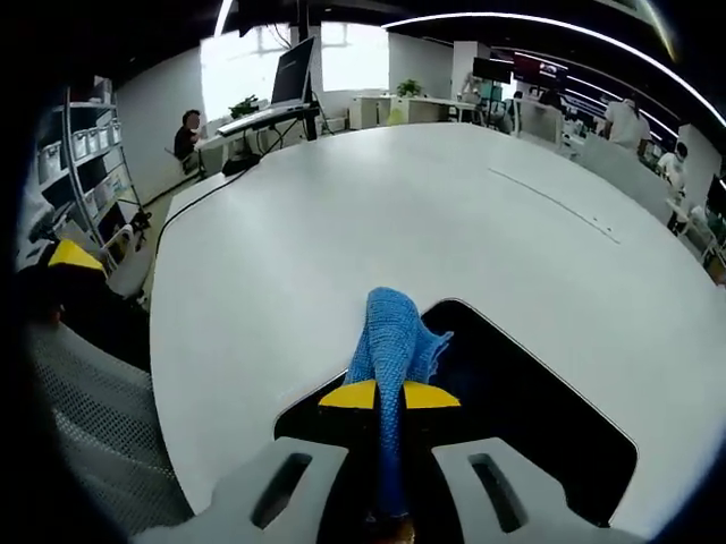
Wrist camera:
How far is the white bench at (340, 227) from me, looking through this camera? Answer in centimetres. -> 24.9
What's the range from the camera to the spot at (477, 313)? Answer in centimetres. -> 15.9
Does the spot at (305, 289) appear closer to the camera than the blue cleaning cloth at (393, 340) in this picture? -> No.
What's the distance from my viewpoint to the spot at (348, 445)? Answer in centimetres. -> 5.6
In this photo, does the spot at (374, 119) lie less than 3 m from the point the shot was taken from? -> No.
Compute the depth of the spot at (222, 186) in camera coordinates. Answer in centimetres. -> 38.4
